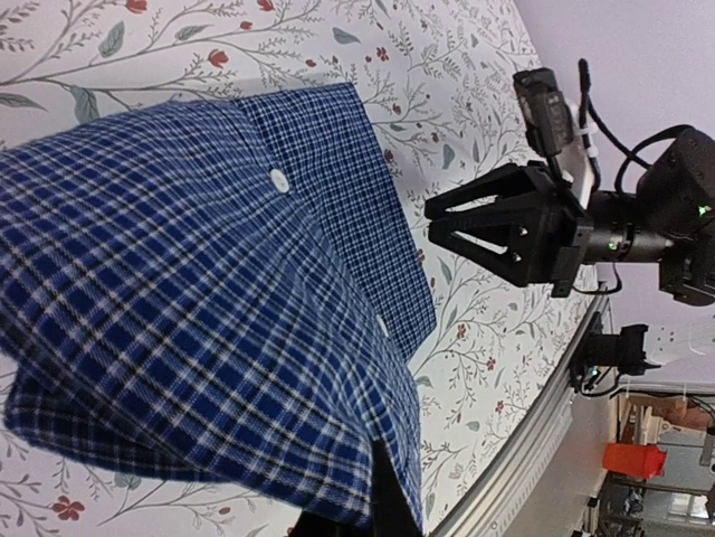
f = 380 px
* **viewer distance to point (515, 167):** 26 centimetres
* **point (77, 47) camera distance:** 17 centimetres
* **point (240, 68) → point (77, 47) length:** 12 centimetres
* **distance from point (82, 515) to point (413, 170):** 37 centimetres
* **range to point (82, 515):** 15 centimetres
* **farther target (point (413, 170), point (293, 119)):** Point (413, 170)
